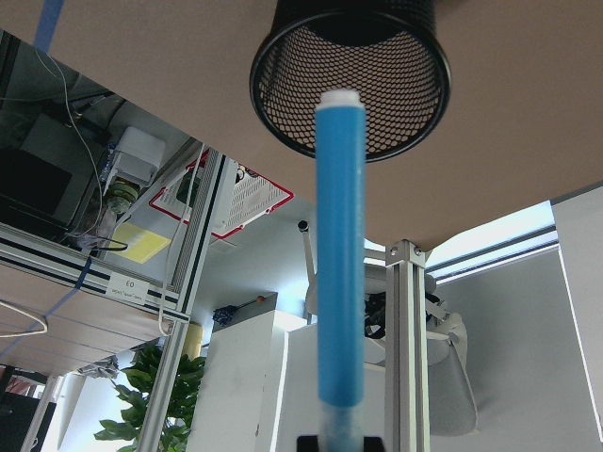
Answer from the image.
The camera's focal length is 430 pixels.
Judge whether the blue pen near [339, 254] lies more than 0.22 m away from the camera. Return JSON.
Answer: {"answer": false}
